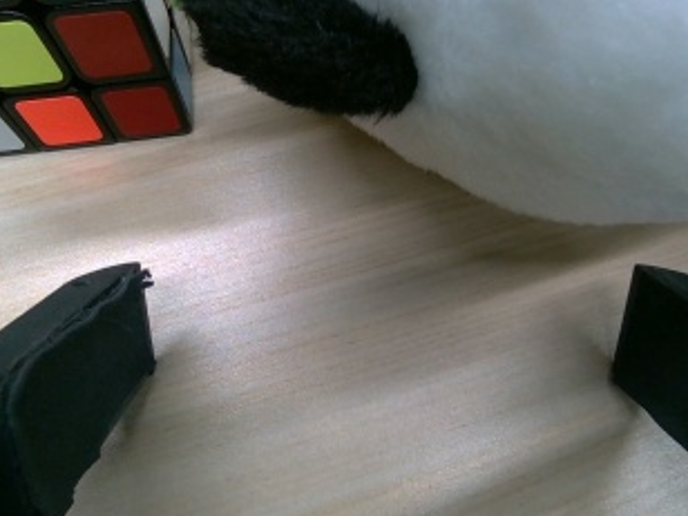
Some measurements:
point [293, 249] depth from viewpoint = 0.110 meters
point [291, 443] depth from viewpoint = 0.092 meters
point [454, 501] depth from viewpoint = 0.088 meters
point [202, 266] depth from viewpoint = 0.108 meters
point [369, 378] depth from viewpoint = 0.097 meters
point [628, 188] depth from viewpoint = 0.064 meters
